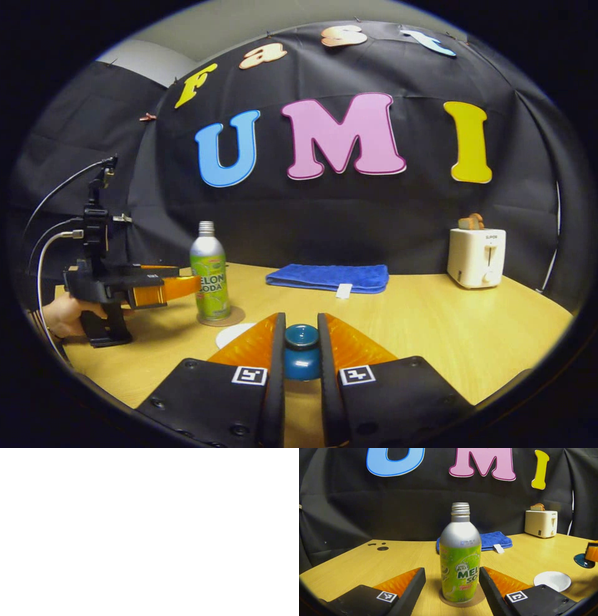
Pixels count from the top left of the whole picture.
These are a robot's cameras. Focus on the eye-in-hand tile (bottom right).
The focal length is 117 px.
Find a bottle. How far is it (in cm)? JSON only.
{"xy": [460, 557], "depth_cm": 14.5}
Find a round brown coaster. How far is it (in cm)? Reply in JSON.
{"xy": [480, 599], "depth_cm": 16.3}
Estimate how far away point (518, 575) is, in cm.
23.3
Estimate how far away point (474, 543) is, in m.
0.150
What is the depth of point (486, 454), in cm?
45.9
